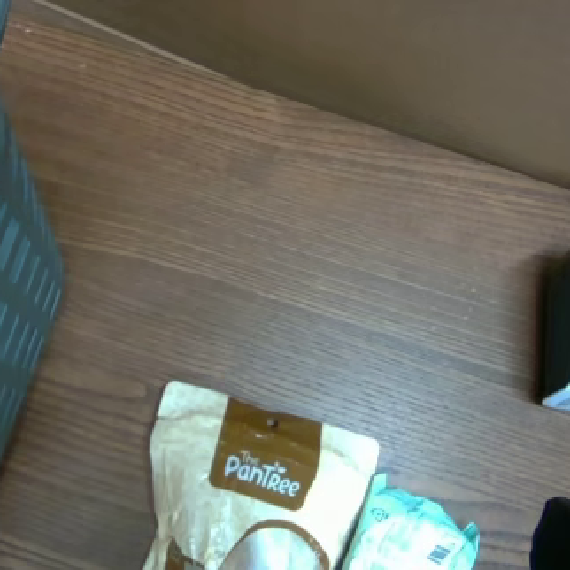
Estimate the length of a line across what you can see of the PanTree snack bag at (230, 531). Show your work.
True size: about 12.2 cm
Edges: (155, 511), (337, 559)
Size in the image = sqrt((337 - 155)^2 + (559 - 511)^2) = 188 px
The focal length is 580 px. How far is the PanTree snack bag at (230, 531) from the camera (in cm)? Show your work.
Depth = focal length * true size / size in the image = 580 * 12.2 / 188 = 37.6 cm
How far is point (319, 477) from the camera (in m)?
0.38
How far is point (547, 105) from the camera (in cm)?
39.2
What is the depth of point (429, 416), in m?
0.41
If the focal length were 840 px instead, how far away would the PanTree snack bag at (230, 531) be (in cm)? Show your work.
Depth = focal length * true size / size in the image = 840 * 12.2 / 188 = 54.5 cm
